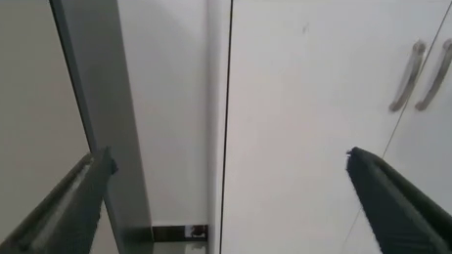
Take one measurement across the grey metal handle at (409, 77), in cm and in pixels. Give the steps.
Physical span ≈ 6.9 cm
Opposite edges: (396, 110), (423, 42)
Span in the image = √((423 - 396)² + (110 - 42)²) = 73 px
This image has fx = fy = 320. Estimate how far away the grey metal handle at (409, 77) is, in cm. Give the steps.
Depth = focal length · physical span / span in the image = 320 · 6.9 / 73 = 30.2 cm
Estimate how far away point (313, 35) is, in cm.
29.0
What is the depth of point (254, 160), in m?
0.379
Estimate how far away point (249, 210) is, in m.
0.435
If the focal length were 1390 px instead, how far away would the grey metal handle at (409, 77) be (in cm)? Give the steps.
Depth = focal length · physical span / span in the image = 1390 · 6.9 / 73 = 131.4 cm
